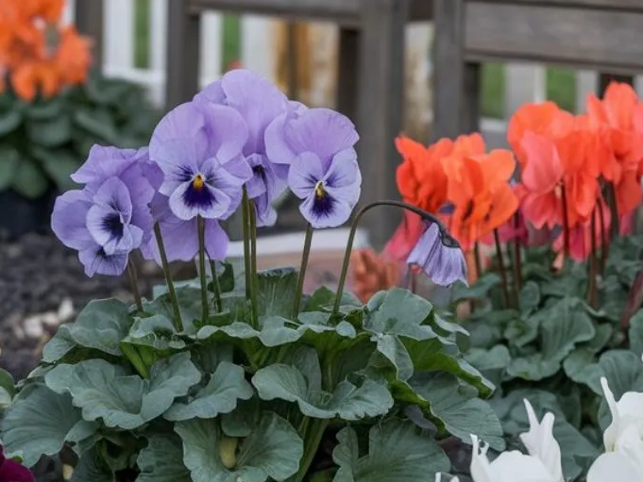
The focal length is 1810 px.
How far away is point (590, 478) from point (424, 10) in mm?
3380

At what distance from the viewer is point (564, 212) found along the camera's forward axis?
9.85ft

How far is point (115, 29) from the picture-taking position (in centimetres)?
822

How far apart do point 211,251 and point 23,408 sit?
33 cm

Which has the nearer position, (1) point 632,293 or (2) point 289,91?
(1) point 632,293

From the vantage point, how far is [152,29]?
823 cm

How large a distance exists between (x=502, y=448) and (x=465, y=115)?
240cm

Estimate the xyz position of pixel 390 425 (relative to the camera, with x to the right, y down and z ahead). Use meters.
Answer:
(0.09, 0.25, 2.40)

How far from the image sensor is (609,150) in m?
3.00

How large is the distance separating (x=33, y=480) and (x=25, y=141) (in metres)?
4.15

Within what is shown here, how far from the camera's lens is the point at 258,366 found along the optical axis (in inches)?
94.0

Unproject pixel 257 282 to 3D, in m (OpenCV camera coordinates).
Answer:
(-0.09, 0.06, 2.50)

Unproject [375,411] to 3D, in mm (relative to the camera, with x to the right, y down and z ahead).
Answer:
(67, 214, 2262)

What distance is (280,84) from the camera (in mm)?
7745

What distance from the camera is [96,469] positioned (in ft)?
7.97

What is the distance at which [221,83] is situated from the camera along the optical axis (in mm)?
2357

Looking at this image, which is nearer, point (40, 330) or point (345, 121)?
point (345, 121)

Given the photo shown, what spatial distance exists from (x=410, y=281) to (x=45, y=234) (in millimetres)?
3307

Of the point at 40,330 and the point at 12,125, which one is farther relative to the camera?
the point at 12,125

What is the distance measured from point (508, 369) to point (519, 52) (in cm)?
172

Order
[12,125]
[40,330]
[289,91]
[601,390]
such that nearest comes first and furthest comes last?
[601,390] < [40,330] < [12,125] < [289,91]

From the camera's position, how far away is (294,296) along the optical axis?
256cm

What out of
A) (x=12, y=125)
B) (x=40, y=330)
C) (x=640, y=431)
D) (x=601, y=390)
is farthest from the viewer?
(x=12, y=125)
